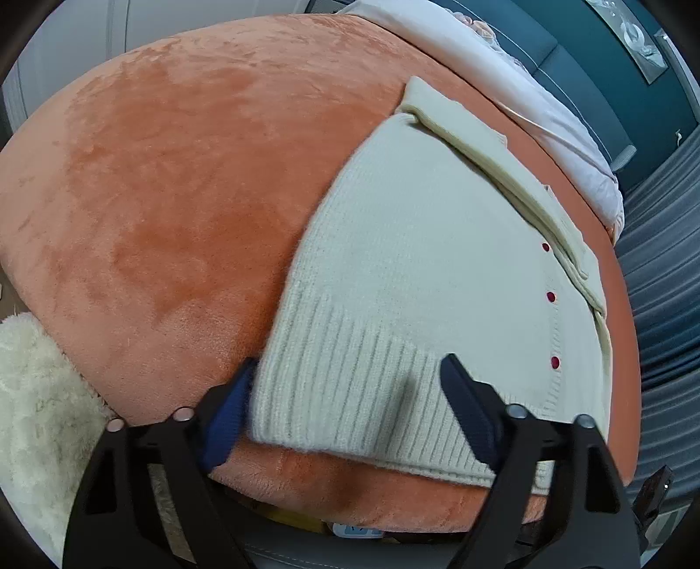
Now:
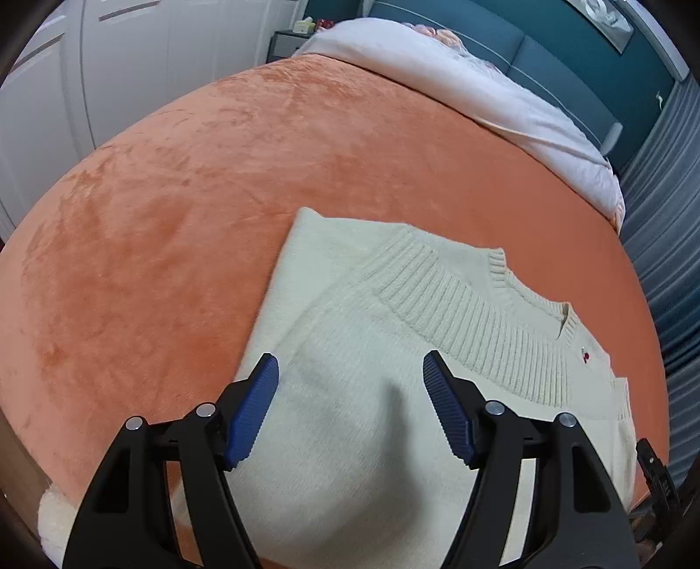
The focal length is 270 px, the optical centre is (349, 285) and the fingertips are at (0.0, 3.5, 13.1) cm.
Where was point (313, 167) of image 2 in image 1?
[359, 83]
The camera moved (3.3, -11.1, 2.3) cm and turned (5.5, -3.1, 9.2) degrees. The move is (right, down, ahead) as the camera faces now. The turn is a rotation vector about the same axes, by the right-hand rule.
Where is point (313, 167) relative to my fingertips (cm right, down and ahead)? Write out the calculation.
In image 1: (359, 83)
Lens distortion: too large to triangulate
Estimated depth: about 30.6 cm
Right of the camera: about -4.5 cm
Down from the camera: about -14.3 cm
From the fingertips = (right, down, depth) - fingertips = (-4.5, -14.3, 30.6) - (0.0, 3.5, 13.1) = (-4.5, -17.8, 17.5) cm
Between the fingers? no
